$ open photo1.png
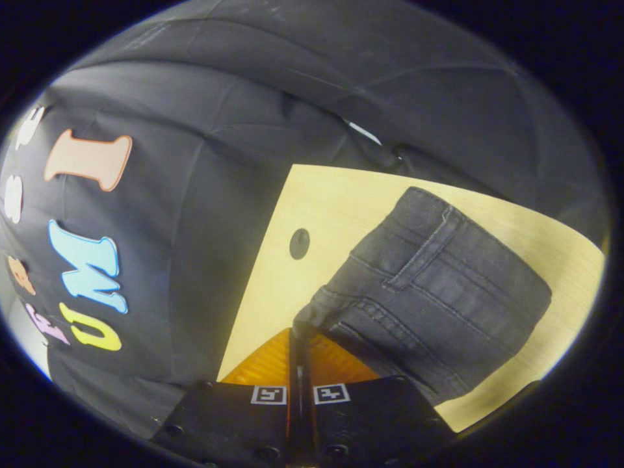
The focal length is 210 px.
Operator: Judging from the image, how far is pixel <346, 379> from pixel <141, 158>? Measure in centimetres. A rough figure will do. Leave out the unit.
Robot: 59
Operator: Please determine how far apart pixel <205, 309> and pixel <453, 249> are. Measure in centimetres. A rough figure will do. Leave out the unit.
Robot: 66
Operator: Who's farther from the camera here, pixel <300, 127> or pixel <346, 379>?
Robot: pixel <300, 127>
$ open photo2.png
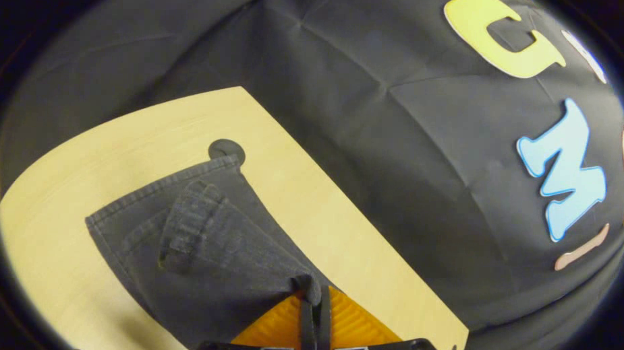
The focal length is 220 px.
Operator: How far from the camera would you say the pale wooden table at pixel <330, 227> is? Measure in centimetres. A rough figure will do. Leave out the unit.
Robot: 39
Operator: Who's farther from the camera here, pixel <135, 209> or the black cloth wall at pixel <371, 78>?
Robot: black cloth wall at pixel <371, 78>
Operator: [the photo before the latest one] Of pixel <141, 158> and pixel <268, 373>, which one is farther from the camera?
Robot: pixel <141, 158>
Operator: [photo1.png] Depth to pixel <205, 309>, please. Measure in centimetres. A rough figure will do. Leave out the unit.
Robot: 55
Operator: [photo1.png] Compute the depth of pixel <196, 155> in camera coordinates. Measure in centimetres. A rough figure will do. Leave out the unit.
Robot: 42
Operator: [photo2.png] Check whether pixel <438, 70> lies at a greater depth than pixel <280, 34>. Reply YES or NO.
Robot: NO
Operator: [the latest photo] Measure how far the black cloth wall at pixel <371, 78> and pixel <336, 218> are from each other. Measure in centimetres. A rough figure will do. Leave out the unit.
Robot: 42
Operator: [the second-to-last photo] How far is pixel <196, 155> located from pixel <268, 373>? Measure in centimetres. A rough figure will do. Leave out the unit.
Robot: 53
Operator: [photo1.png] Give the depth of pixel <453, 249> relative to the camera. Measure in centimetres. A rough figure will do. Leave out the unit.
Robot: 14
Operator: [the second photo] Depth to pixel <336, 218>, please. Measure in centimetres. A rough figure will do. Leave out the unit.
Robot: 41
